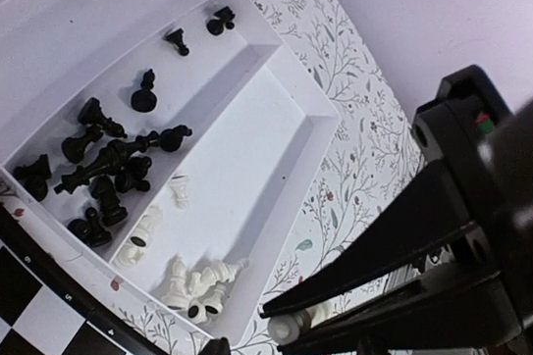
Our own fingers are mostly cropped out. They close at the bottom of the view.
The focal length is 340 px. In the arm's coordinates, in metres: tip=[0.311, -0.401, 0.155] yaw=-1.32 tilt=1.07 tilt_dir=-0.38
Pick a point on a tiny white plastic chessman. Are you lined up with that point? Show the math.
Tiny white plastic chessman: at (180, 181)
Going straight down, the gripper lands at: (128, 316)
Gap right in the picture: about 0.026 m
Gap up in the picture: about 0.098 m
Picture right, in the arm's axes = (cos(yaw), sin(yaw)) = (cos(-1.32), sin(-1.32)) = (0.248, -0.969)
Picture up, in the arm's axes = (-sin(yaw), cos(yaw)) = (0.969, 0.248)
Move = gap right * picture right + gap up * picture up = 0.026 * (0.248, -0.969) + 0.098 * (0.969, 0.248) = (0.101, -0.001) m
Goal = tip + move = (0.311, -0.401) + (0.101, -0.001) = (0.412, -0.402) m
Length of the move = sqrt(0.101^2 + (-0.001)^2) = 0.101 m
Lined up (within 0.02 m)? 0.101 >= 0.02, so no
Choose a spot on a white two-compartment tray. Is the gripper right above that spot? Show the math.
White two-compartment tray: at (79, 37)
Going straight down, the gripper lands at: (128, 316)
Gap right in the picture: about -0.078 m
Gap up in the picture: about 0.183 m
Picture right, in the arm's axes = (cos(yaw), sin(yaw)) = (cos(-1.32), sin(-1.32)) = (0.248, -0.969)
Picture up, in the arm's axes = (-sin(yaw), cos(yaw)) = (0.969, 0.248)
Move = gap right * picture right + gap up * picture up = -0.078 * (0.248, -0.969) + 0.183 * (0.969, 0.248) = (0.158, 0.121) m
Goal = tip + move = (0.311, -0.401) + (0.158, 0.121) = (0.469, -0.280) m
Length of the move = sqrt(0.158^2 + 0.121^2) = 0.199 m
Lined up (within 0.02 m)? 0.199 >= 0.02, so no
